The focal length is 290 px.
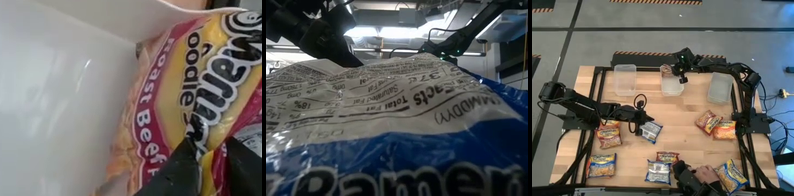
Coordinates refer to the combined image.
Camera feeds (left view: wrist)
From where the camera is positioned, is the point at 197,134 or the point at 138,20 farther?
the point at 138,20

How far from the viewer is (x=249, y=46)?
3.82 inches

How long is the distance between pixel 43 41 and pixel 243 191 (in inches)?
5.68

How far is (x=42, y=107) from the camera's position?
0.17 metres

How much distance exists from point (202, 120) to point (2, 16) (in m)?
0.13

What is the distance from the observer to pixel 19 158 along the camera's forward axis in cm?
16.2

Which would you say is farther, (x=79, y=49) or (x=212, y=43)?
(x=79, y=49)

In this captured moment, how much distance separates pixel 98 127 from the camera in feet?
0.60

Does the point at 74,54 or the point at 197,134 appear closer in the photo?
the point at 197,134

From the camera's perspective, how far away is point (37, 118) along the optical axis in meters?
0.17

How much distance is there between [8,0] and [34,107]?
0.06 meters

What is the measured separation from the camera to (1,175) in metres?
0.16

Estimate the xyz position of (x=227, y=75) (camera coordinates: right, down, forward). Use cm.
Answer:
(3.3, -0.8, 9.5)

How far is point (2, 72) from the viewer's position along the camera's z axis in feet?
0.54

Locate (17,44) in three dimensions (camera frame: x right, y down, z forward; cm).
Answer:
(-6.2, -2.9, 16.9)

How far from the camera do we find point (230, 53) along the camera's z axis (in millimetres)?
99

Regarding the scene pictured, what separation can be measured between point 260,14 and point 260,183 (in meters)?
0.07
